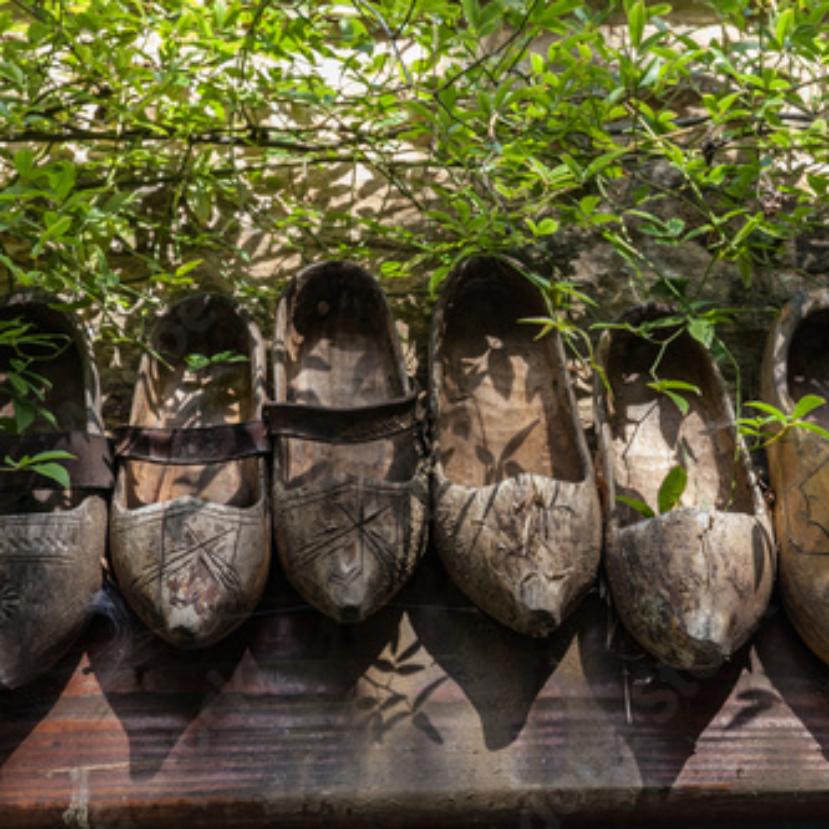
the leather strap on clog @ (344, 421) depth ... 38 inches.
